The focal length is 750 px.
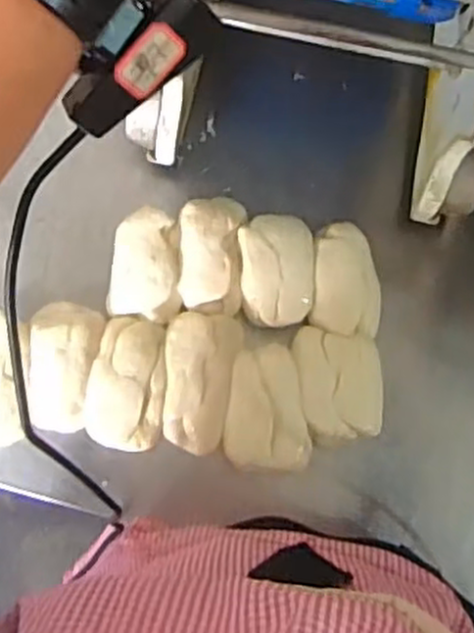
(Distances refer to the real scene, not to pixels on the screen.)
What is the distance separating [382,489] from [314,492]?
0.05m

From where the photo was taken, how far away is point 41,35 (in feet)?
0.75

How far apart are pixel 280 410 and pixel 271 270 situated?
0.10m

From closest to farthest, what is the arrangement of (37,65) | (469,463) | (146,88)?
(37,65) < (146,88) < (469,463)

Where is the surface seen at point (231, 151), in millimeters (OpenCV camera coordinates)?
(-5, -147, 648)

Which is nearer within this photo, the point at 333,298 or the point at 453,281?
the point at 333,298

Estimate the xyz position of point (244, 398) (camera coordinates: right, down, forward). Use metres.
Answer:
(0.004, 0.056, 0.563)

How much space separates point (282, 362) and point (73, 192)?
0.727ft

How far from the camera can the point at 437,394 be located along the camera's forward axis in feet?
2.08

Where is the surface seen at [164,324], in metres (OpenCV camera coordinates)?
(-0.056, 0.004, 0.577)

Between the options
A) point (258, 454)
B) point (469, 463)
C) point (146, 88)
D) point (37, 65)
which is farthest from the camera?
point (469, 463)

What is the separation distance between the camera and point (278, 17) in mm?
392

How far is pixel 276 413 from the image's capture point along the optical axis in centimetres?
55.8

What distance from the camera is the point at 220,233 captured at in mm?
578

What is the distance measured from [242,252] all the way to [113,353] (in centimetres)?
12.5

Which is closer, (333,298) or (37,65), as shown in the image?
(37,65)

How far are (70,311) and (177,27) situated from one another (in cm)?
33.1

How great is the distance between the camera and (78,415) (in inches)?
22.03

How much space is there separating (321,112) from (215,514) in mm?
348

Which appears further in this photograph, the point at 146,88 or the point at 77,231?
the point at 77,231

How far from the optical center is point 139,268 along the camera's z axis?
22.51 inches

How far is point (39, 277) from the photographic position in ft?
2.02

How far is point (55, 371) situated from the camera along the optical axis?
554mm
